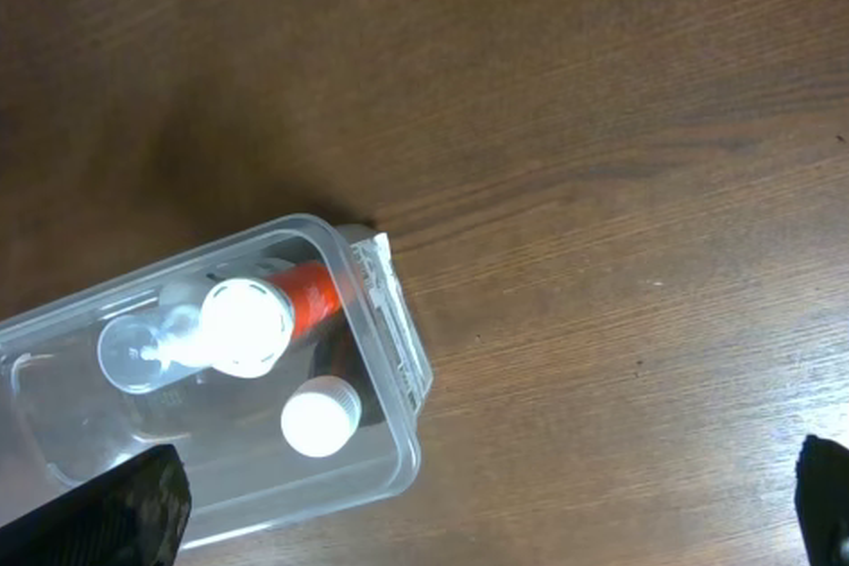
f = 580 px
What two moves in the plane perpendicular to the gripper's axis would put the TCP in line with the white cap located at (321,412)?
left by 6.2cm, down by 8.6cm
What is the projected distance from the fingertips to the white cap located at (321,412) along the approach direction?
12.2cm
